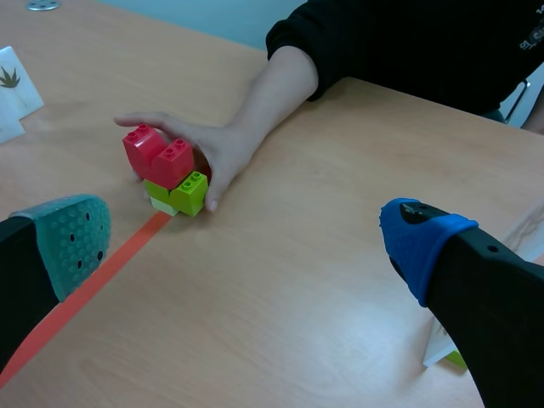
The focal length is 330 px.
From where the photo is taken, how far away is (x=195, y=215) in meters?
0.409

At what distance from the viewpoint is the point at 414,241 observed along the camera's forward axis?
98mm

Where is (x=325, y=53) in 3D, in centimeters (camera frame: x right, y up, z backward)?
(7.4, 23.2, -51.4)

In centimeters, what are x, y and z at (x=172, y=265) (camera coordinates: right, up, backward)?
(-11.5, -6.9, -36.2)

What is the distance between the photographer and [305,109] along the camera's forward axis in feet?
1.880

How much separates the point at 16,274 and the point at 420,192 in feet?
1.512

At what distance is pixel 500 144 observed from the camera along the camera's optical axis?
0.544 metres

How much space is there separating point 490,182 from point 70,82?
28.08 inches

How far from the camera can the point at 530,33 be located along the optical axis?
513mm

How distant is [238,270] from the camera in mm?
364

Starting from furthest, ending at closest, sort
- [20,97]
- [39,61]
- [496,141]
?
[39,61] → [496,141] → [20,97]

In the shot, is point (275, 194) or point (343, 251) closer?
point (343, 251)

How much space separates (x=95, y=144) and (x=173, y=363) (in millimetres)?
342

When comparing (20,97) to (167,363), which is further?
(20,97)

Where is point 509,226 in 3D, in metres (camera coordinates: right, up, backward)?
(0.303, -0.032, -0.429)

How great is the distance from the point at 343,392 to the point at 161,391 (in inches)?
6.23

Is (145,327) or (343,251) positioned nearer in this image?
(145,327)

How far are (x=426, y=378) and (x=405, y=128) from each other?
38.9 centimetres

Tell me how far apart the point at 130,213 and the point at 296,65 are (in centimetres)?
31.7

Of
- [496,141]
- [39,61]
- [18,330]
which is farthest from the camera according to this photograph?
[39,61]

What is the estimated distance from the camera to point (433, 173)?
48.6 centimetres

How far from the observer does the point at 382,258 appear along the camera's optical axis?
38.5 centimetres

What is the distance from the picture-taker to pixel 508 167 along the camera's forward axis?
50.6 cm
